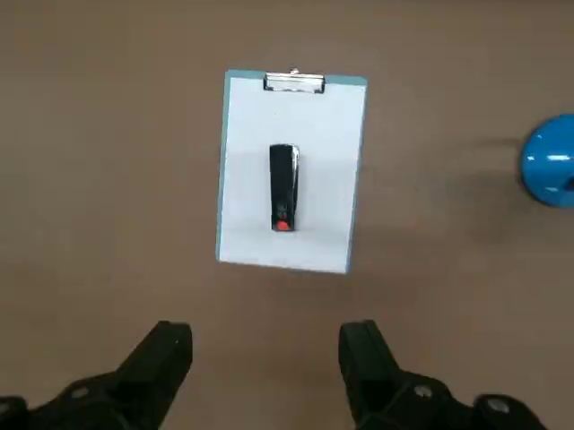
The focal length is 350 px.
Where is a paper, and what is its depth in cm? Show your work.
Position in the image: (250, 215)
Edges: (279, 267), (297, 71)
Size in the image = √((297 - 279)² + (267 - 71)²) = 197 px
Real size ≈ 31.3 cm
Distance = focal length · real size / size in the image = 350 · 31.3 / 197 = 55.6 cm
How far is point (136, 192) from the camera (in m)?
0.582
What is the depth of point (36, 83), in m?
0.573
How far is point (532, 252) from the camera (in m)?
0.543
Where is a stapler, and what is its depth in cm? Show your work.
Position in the image: (282, 186)
Edges: (283, 144), (283, 230)
Size in the image = 230 - 144 = 86 px
Real size ≈ 12.7 cm
Distance = focal length · real size / size in the image = 350 · 12.7 / 86 = 51.7 cm
